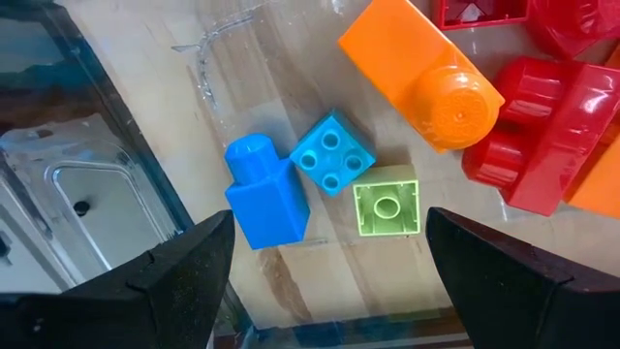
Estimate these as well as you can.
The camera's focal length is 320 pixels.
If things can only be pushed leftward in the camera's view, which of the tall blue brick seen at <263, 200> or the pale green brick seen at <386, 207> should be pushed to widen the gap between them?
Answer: The tall blue brick
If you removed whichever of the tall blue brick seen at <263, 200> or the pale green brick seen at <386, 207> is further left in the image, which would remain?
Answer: The pale green brick
